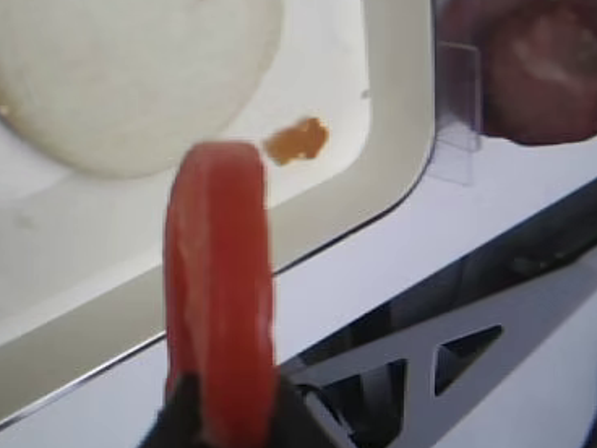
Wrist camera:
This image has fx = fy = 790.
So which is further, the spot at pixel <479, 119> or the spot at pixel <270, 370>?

The spot at pixel <479, 119>

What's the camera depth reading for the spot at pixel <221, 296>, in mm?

94 millimeters

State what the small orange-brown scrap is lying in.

The cream-coloured tray

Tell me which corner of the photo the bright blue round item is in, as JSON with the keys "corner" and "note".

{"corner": null, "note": "No bright blue round item is visible; the rounded item in the top right corner is dark red."}

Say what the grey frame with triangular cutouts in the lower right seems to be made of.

It looks like metal or rigid plastic, though the photo is too blurry to be certain.

